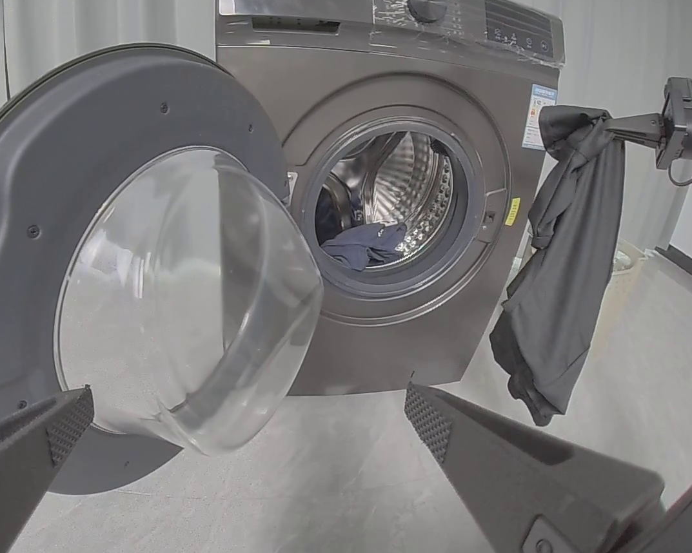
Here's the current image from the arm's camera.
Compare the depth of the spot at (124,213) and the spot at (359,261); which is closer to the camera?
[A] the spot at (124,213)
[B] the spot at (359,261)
[A]
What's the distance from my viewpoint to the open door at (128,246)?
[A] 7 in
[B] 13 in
[A]
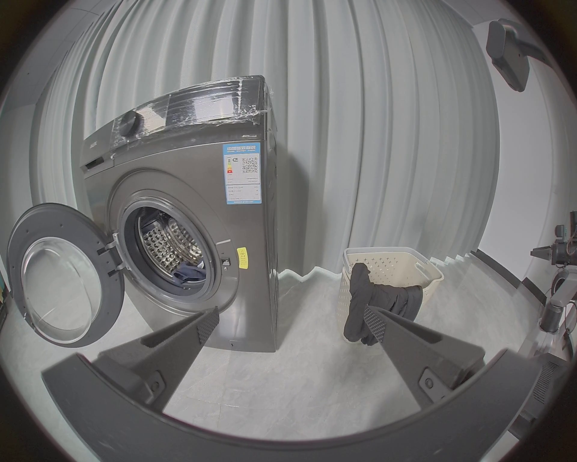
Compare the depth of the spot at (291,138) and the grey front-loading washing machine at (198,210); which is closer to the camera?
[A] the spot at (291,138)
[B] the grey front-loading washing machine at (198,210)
[B]
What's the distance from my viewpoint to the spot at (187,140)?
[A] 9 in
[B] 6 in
[A]
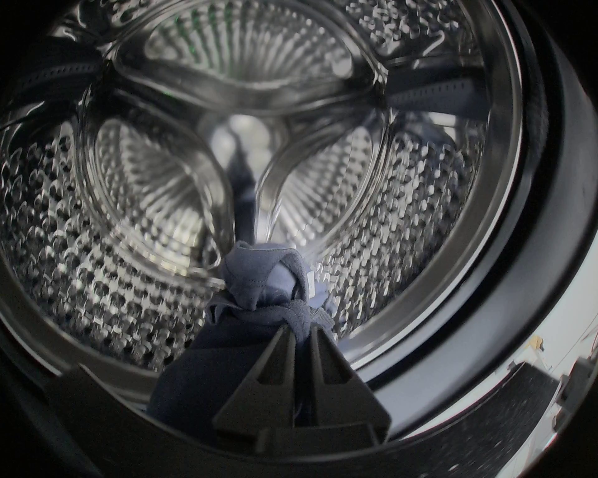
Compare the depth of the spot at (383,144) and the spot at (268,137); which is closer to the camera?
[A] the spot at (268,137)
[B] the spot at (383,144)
[A]
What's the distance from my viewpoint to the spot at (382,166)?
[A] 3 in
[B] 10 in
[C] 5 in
[B]
